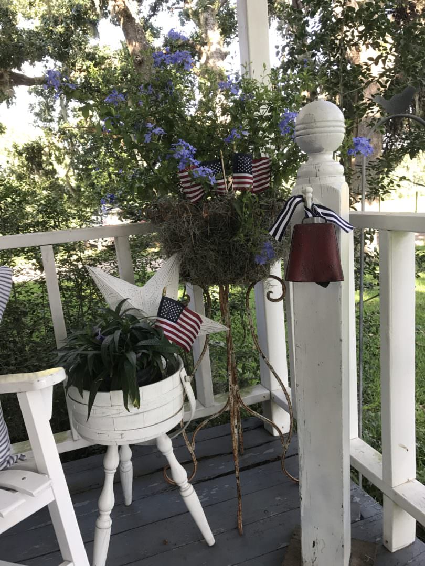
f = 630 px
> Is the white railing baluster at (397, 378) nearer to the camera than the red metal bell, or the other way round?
the red metal bell
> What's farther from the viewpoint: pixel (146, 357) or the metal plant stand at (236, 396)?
the metal plant stand at (236, 396)
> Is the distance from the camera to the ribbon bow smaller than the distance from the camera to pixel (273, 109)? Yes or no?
yes
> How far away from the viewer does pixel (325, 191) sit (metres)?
approximately 1.4 meters
